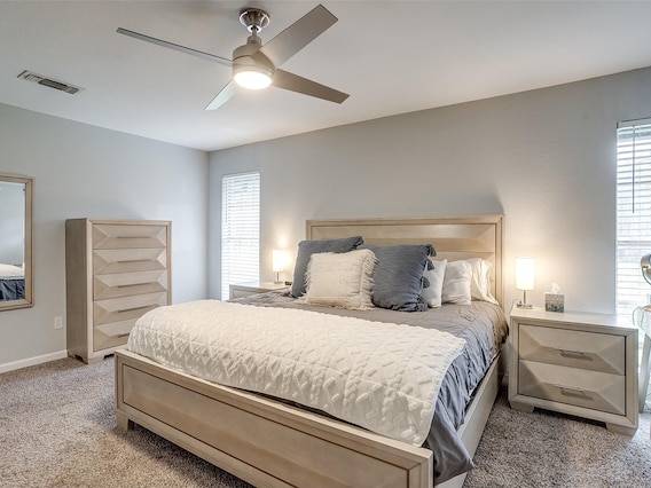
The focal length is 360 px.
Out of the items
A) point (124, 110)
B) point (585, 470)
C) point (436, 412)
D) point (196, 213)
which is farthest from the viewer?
point (196, 213)

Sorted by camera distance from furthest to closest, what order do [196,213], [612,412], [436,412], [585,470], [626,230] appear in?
[196,213] → [626,230] → [612,412] → [585,470] → [436,412]

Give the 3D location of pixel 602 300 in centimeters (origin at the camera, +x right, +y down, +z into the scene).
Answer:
(202, 42, 276)

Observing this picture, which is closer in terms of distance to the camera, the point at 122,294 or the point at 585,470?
the point at 585,470

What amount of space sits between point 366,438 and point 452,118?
9.39 feet

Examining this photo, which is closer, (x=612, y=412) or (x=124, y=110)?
(x=612, y=412)

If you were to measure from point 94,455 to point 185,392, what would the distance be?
2.23 ft

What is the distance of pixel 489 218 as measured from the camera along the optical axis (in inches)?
121

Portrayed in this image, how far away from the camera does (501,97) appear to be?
308cm

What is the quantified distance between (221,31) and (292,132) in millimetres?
2055

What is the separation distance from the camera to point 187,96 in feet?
9.88

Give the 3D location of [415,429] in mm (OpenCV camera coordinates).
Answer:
(299, 619, 1231)

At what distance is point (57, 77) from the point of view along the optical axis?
8.57ft

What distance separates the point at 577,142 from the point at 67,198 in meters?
4.58

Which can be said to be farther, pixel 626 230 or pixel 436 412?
pixel 626 230

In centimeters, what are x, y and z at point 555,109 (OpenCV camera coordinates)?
(177, -104, 288)

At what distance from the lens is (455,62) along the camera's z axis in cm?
248

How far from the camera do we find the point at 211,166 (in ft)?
16.4

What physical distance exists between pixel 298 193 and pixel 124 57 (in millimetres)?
2202

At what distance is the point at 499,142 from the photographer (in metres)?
3.10

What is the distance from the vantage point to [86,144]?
12.1ft

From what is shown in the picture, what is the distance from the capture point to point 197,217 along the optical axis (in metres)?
4.91

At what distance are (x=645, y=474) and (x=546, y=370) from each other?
67cm
